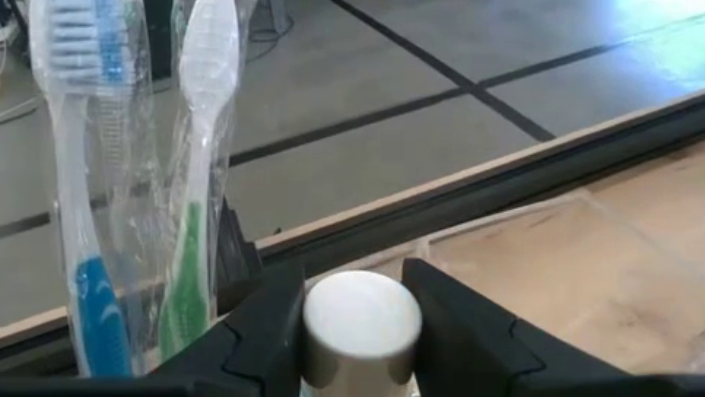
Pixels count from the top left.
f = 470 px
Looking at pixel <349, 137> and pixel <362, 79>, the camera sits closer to pixel <349, 137>.
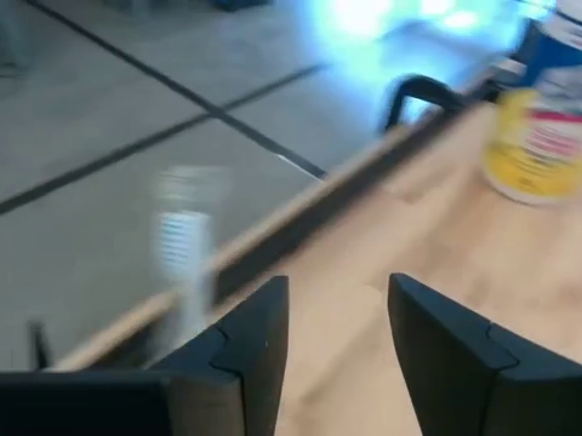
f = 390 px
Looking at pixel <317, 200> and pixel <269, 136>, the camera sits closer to pixel <317, 200>.
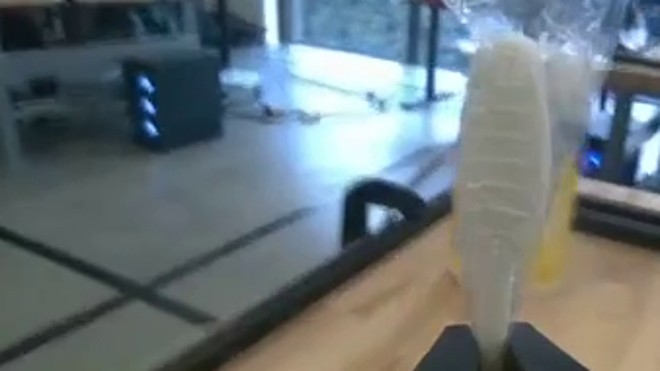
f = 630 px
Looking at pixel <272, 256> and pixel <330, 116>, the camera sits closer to pixel <272, 256>.
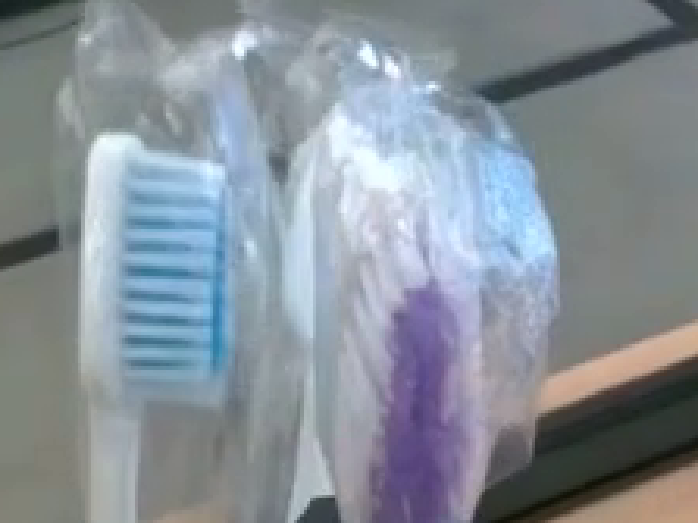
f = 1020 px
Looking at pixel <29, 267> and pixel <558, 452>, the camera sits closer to pixel <558, 452>.
